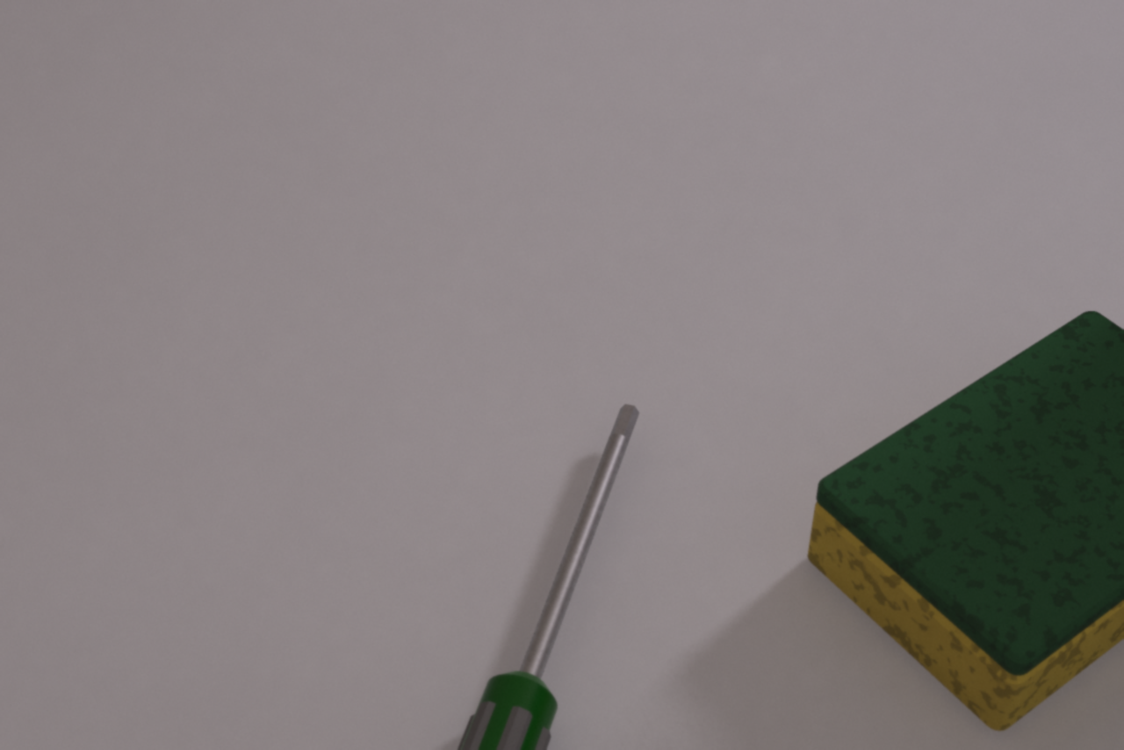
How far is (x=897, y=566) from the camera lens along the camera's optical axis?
1.016 feet

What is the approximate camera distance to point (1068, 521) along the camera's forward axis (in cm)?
31.3

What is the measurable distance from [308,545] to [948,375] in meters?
0.160

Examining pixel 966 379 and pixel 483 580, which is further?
pixel 966 379

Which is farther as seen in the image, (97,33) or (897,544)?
(97,33)

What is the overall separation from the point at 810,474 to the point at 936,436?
0.037 meters

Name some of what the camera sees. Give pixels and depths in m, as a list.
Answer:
- sponge (994, 525): 0.313 m

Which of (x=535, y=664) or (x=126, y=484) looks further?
(x=126, y=484)

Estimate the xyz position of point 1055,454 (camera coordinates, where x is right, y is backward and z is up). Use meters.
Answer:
(0.104, -0.326, -0.017)

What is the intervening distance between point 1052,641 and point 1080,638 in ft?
0.041

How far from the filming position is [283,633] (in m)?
0.331

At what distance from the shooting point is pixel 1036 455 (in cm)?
32.6

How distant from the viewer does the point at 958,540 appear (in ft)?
1.019

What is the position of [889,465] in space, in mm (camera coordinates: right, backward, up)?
(69, -325, -19)

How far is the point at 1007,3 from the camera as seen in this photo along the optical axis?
49.4 cm

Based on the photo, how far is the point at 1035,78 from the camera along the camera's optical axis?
46.5 cm

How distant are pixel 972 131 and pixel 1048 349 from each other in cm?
12.0

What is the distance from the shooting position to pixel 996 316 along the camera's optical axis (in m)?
0.394
